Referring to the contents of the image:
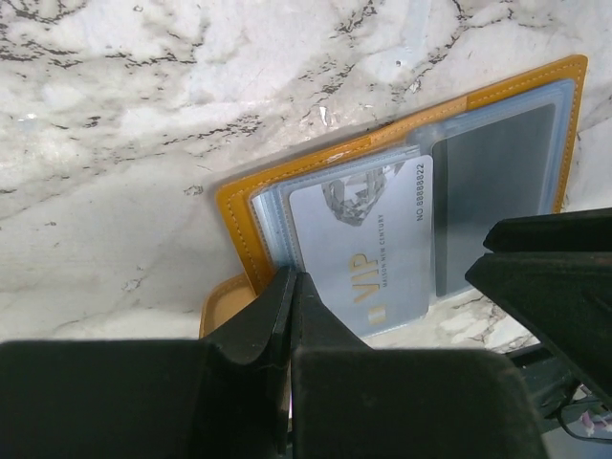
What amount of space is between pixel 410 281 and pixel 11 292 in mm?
151

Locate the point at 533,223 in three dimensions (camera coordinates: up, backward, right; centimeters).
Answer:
(0.4, -14.5, 8.8)

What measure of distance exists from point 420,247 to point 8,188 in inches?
5.70

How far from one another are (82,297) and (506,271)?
0.150 meters

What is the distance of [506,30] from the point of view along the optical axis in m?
0.136

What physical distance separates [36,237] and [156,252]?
0.119 feet

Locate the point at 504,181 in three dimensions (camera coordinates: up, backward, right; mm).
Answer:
(23, -162, 86)

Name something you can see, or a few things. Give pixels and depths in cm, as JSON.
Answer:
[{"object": "silver VIP card", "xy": [367, 253], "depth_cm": 15.2}, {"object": "dark card", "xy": [492, 186], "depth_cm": 16.1}, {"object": "holder", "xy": [239, 214], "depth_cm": 13.4}]

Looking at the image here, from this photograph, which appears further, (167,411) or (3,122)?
(3,122)

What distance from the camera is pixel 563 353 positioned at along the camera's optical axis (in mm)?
124

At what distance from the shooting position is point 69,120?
4.12 inches

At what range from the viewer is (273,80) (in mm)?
118

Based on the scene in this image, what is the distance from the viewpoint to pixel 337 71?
0.123m

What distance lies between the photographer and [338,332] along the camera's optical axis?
84 mm

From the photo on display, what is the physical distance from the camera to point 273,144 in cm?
12.8

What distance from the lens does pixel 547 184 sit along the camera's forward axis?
17.4 centimetres

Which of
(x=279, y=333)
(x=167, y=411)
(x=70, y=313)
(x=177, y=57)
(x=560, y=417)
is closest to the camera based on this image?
(x=167, y=411)

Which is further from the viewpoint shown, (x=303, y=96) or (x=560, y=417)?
(x=560, y=417)
